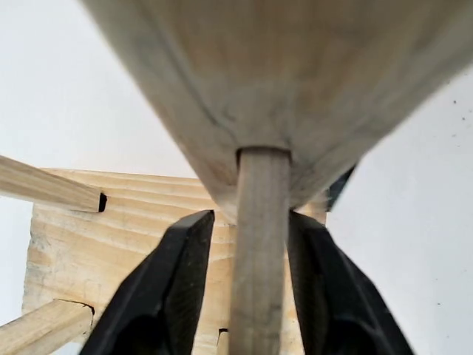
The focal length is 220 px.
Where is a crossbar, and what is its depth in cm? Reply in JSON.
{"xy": [259, 288], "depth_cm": 5.7}
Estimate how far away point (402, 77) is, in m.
0.041
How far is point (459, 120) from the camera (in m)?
0.167
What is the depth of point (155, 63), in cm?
4.4
